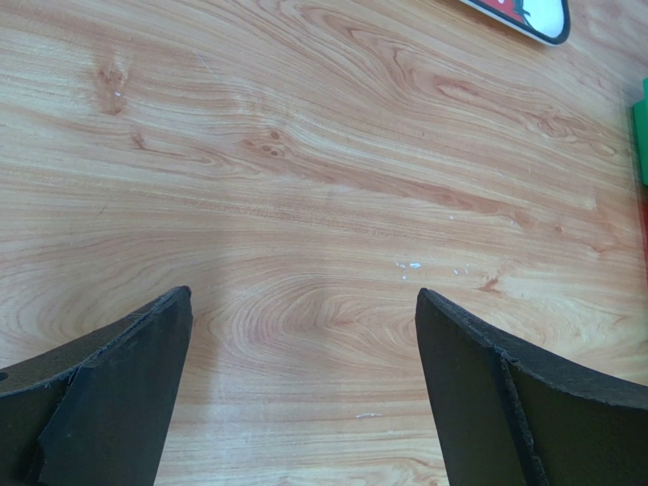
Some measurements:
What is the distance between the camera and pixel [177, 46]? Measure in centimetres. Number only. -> 24.0
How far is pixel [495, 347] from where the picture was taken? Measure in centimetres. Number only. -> 9.4
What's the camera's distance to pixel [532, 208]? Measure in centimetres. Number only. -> 38.1
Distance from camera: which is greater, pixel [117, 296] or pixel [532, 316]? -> pixel [532, 316]
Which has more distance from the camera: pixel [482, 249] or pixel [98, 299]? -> pixel [482, 249]
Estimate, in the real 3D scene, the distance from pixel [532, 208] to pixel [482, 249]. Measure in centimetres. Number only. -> 8.1
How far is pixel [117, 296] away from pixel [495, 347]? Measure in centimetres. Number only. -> 16.9
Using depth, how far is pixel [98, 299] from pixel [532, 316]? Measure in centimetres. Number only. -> 31.1
